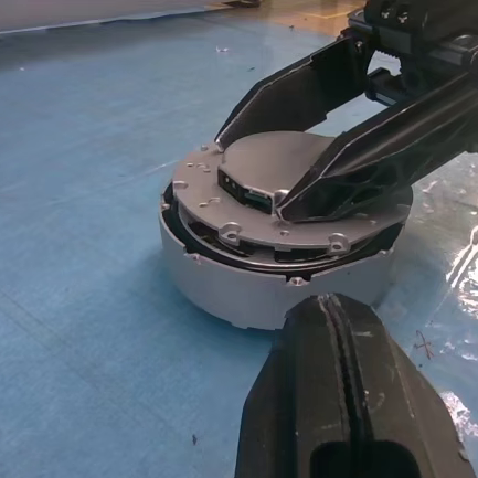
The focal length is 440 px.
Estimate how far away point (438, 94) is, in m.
0.13
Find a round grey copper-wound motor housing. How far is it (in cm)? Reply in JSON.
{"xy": [244, 264], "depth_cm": 13.3}
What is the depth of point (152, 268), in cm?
18.3
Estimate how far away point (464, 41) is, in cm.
13.6
